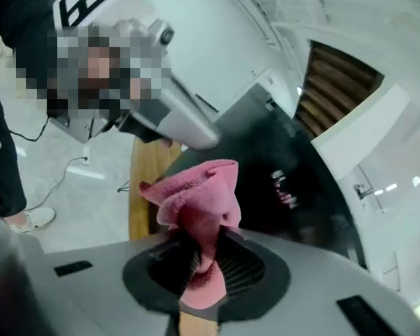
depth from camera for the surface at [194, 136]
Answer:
about 0.095 meters
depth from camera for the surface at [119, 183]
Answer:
about 1.040 meters
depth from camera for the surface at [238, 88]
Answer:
about 3.110 meters
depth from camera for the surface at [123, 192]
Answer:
about 1.029 meters
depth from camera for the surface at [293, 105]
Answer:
about 3.773 meters
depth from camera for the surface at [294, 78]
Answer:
about 2.740 meters
